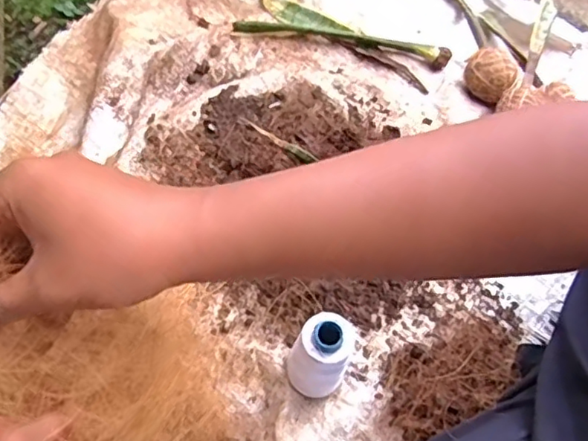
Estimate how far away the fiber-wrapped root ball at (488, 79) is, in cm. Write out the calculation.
Endpoints: (507, 52), (471, 95)
Actual span ≈ 7.5 cm
Span in pixels = √((507 − 471)² + (95 − 52)²) = 56 px
Focal length ≈ 570 px
Distance from the camera = focal length × actual span ÷ span in pixels = 570 × 7.5 ÷ 56 = 76.3 cm
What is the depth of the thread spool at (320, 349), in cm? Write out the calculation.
Endpoints: (340, 315), (300, 394)
Actual span ≈ 8.1 cm
Span in pixels = √((340 − 300)² + (394 − 315)²) = 89 px
Distance from the camera = focal length × actual span ÷ span in pixels = 570 × 8.1 ÷ 89 = 51.9 cm
